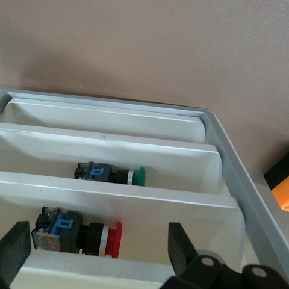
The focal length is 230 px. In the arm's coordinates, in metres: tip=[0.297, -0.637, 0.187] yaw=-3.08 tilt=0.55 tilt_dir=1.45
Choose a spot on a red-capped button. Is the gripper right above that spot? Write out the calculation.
Red-capped button: pixel (80, 230)
Going straight down, the gripper lands at: (99, 235)
Error right in the picture: about -0.024 m
Error up in the picture: about -0.036 m, after correcting for the viewing angle (in raw pixels, the point is above the landing spot)
Picture right, in the arm's axes = (cos(yaw), sin(yaw)) = (cos(-3.08), sin(-3.08)) = (-0.998, -0.062)
Picture up, in the arm's axes = (-sin(yaw), cos(yaw)) = (0.062, -0.998)
Move = error right * picture right + error up * picture up = -0.024 * (-0.998, -0.062) + (-0.036) * (0.062, -0.998) = (0.022, 0.037) m
New position = tip + move = (0.297, -0.637) + (0.022, 0.037) = (0.319, -0.600) m
Length of the move = sqrt(0.022^2 + 0.037^2) = 0.043 m
Lined up (within 0.02 m)? 0.043 >= 0.02, so no
